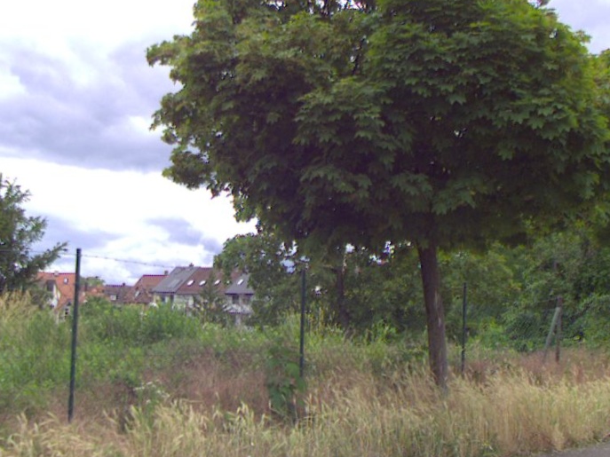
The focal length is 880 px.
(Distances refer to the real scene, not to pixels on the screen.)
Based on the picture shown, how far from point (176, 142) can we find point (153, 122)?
1.36 m

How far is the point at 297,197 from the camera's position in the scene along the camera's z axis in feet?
27.2

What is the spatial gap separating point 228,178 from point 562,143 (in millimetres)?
3222

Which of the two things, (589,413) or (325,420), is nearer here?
(325,420)

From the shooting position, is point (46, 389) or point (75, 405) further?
point (46, 389)

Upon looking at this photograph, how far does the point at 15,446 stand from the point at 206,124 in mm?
4998

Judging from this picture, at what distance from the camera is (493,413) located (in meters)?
9.08

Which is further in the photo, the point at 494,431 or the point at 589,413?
the point at 589,413

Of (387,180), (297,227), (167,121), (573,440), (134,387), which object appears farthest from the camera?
(573,440)

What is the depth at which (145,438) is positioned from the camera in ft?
18.5

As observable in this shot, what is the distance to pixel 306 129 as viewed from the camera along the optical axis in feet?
23.9

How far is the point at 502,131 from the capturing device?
756cm

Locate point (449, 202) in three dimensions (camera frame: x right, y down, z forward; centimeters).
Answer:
(118, -19, 766)

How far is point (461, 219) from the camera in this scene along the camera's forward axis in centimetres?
866

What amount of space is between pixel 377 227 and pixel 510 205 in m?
1.30

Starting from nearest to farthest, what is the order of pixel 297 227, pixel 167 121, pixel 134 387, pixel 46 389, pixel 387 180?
pixel 134 387 → pixel 46 389 → pixel 387 180 → pixel 167 121 → pixel 297 227

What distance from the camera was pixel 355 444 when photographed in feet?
24.1

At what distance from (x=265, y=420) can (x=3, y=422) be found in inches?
77.4

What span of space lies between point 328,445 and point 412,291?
17043 millimetres

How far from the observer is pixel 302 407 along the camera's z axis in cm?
802

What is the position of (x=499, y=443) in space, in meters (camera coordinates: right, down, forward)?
(1.88, 2.03, 8.85)

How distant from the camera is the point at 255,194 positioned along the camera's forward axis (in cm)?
902

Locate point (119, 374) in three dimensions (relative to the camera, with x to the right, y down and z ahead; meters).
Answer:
(-1.55, 1.17, 7.18)
